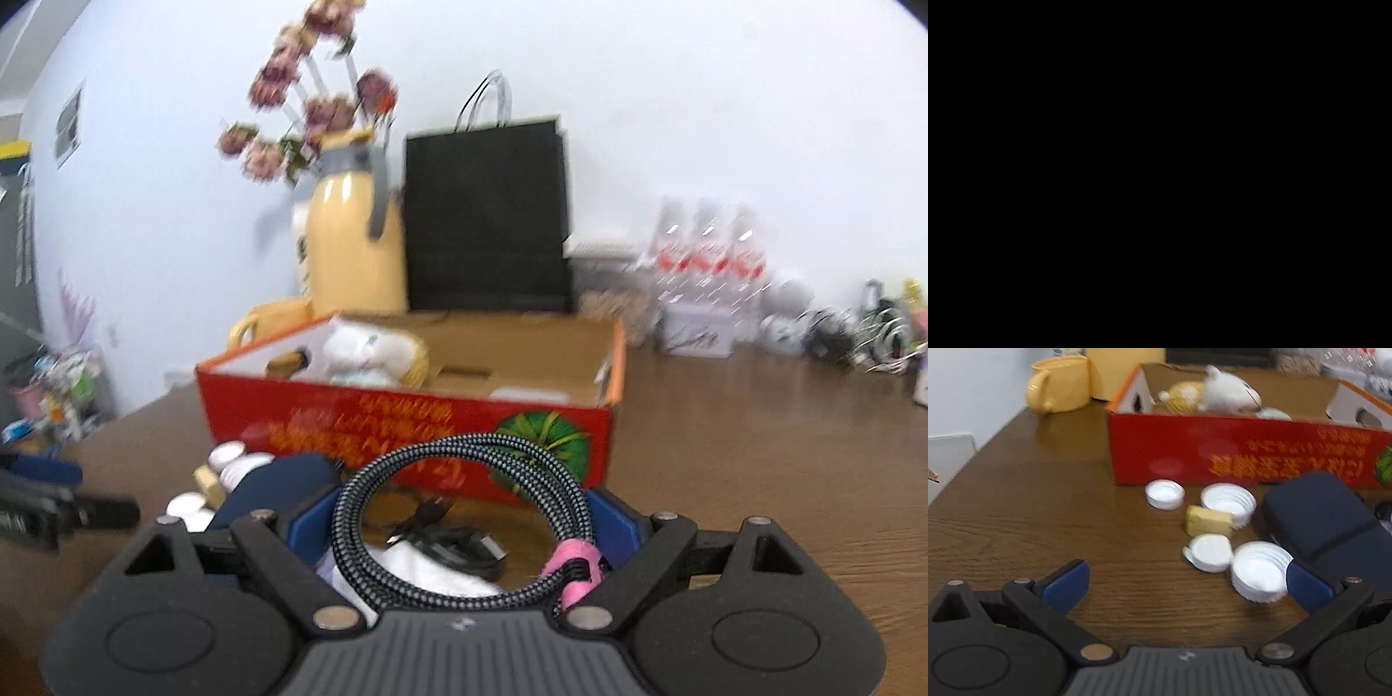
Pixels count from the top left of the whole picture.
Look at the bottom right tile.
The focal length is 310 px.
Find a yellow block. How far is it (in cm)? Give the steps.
Pixel: (1208, 520)
Endpoints: (1184, 521), (1231, 521)
Size in pixels = 1231 - 1184 = 47 px
Physical size ≈ 3.2 cm
Distance from the camera = focal length * physical size / size in pixels = 310 * 3.2 / 47 = 21.1 cm
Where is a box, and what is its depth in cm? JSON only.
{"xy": [1253, 457], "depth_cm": 26.4}
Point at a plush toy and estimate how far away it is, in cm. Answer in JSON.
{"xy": [1222, 395], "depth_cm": 30.7}
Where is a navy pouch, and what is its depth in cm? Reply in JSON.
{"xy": [1327, 522], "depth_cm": 18.6}
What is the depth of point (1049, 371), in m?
0.409
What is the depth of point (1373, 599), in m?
0.083
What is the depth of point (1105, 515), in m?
0.243
